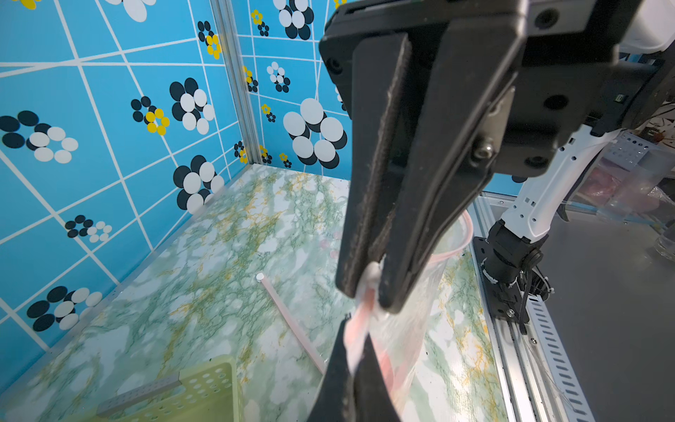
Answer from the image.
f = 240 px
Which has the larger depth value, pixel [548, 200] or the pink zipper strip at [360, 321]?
It's pixel [548, 200].
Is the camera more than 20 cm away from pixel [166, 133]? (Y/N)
Y.
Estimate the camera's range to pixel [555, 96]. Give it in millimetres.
Somewhere near 87 mm.
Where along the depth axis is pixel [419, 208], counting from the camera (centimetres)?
6.5 cm or so.
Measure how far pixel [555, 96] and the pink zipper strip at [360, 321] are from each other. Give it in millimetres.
I get 104 mm.
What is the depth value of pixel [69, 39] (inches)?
Close to 14.7 in.
